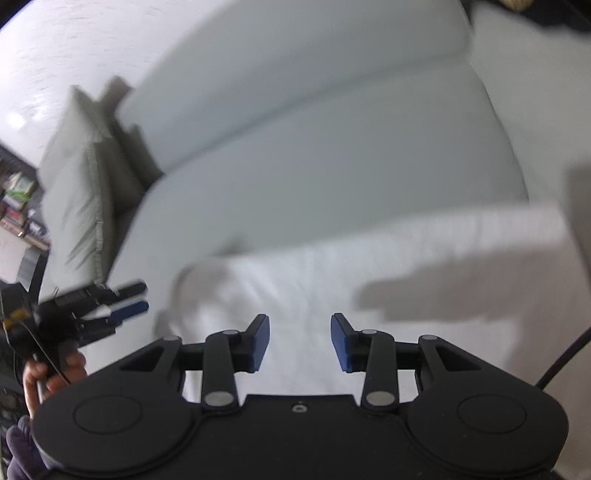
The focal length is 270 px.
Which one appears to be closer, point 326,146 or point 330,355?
point 330,355

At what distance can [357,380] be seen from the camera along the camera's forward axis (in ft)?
0.610

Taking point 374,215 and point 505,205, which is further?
point 374,215

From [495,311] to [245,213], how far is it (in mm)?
314

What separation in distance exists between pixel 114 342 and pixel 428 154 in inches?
23.09

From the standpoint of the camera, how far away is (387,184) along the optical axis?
10.38 inches

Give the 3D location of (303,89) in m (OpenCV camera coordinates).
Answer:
(0.003, -0.294, 0.418)

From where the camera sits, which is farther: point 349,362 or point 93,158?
point 93,158

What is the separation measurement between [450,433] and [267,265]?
0.869ft

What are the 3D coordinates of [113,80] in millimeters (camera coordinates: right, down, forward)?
(-595, -561, 577)

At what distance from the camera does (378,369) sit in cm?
7.1

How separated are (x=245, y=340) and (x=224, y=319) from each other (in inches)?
8.04

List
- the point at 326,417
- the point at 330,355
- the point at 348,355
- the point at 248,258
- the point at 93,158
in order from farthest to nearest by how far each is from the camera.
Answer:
the point at 93,158, the point at 248,258, the point at 330,355, the point at 348,355, the point at 326,417

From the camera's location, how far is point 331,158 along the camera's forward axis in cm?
32.5

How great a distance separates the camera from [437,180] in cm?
23.5

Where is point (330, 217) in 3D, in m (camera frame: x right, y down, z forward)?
(0.030, -0.042, 0.284)

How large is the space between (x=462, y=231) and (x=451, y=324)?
80 mm

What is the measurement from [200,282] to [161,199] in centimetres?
35.7

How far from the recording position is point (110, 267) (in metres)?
0.623

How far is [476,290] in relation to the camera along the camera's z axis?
0.559ft

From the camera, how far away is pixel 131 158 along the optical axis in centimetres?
69.9

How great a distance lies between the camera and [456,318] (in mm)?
169

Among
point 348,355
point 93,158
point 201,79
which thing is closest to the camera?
point 348,355
